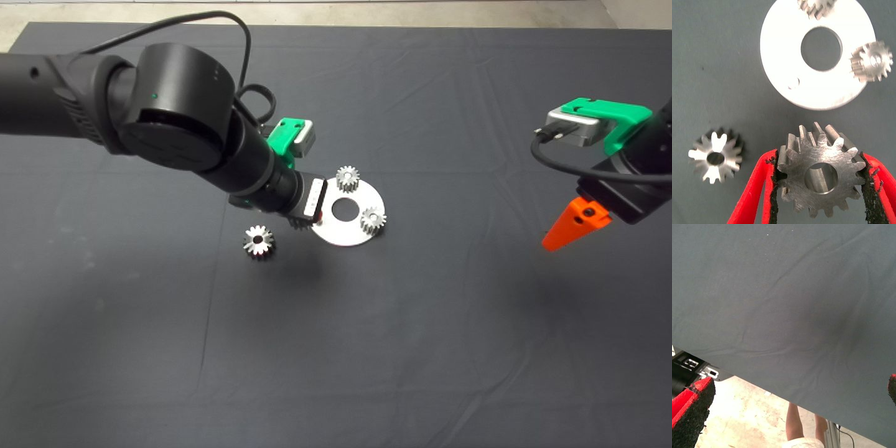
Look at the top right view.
Operator: Estimate, in the real 3D scene, the distance from the round metal plate at [788, 56] to the spot at pixel [740, 47]. I need it in metres. Tell me briefly.
Robot: 0.052 m
Operator: Quick one: depth of the smaller gear at [819, 175], in metres? Tell me briefly.
Robot: Its depth is about 0.094 m.
Operator: What distance is the spot at pixel [707, 42] from the camera at, in metres? Tell me briefly.
Robot: I'd say 0.198 m.
Operator: How far from the spot at pixel [888, 67] is the smaller gear at [819, 175], in metres? Tell me briefly.
Robot: ~0.160 m
Operator: The round metal plate at [788, 56] is how far from the camera, in metres? Tell me briefly.
Robot: The depth is 0.203 m.
Operator: Tell me if the spot at pixel [740, 47] is nearer to the camera than 0.4 m. True or false?
Robot: True
